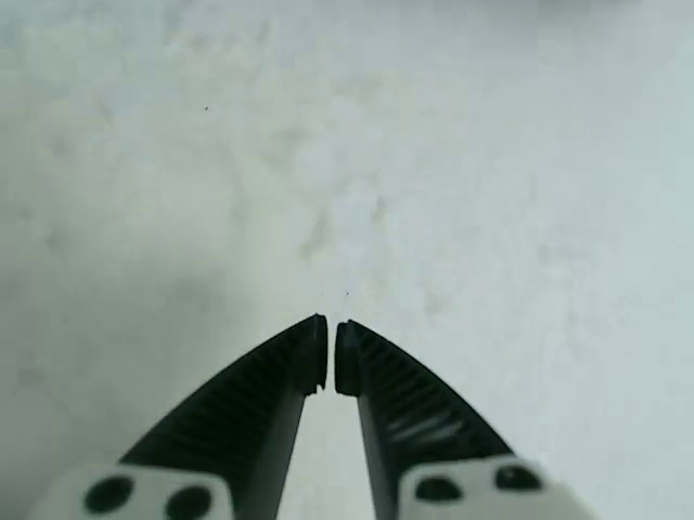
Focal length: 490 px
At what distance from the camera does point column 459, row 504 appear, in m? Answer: About 0.071 m from the camera.
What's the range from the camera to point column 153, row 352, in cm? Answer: Estimated at 17.3 cm.
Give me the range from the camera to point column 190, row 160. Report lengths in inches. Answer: Looks like 7.9 in.
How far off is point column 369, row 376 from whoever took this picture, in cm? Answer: Somewhere near 10.9 cm.
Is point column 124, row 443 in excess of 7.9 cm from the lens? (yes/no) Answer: yes
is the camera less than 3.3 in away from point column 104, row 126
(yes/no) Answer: no
